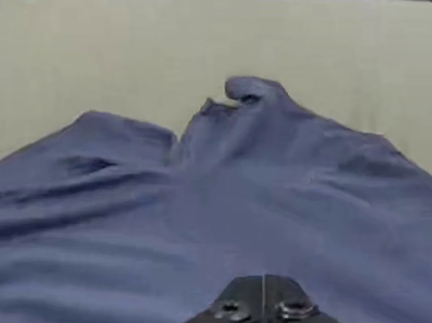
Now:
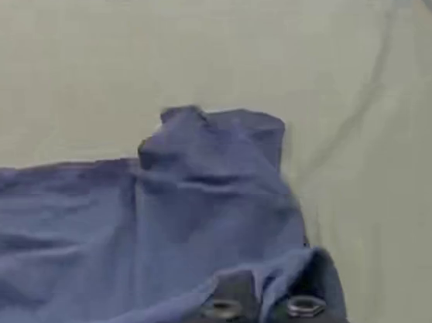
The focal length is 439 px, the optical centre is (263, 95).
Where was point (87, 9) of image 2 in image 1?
[216, 6]
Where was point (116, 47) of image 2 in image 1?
[263, 35]
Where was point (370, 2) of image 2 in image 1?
out of view
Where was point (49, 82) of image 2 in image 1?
[206, 58]
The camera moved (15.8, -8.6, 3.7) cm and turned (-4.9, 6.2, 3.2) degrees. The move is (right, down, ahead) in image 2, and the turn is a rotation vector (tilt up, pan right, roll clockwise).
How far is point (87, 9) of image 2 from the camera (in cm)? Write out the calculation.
Match in image 1: (216, 6)
Lens distortion: too large to triangulate
Estimated depth ≈ 89.2 cm
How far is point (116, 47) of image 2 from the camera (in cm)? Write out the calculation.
Match in image 1: (263, 35)
Lens distortion: too large to triangulate
Estimated depth ≈ 71.0 cm
